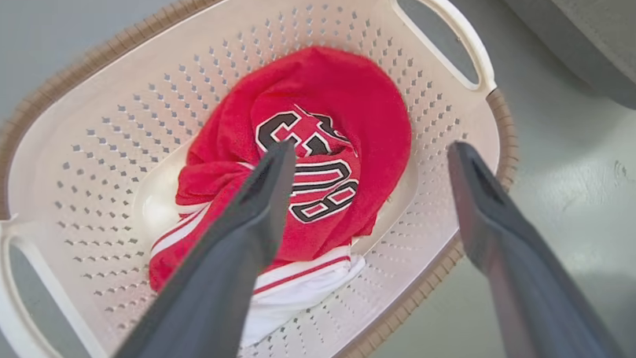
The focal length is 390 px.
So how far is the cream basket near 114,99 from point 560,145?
17.7 inches
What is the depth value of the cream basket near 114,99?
10.5 inches
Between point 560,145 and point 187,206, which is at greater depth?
point 560,145
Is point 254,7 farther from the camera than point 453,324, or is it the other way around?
point 453,324
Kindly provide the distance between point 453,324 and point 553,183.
7.6 inches
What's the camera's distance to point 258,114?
13.4 inches
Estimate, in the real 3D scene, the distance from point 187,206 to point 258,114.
3.8 inches
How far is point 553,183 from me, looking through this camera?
16.1 inches
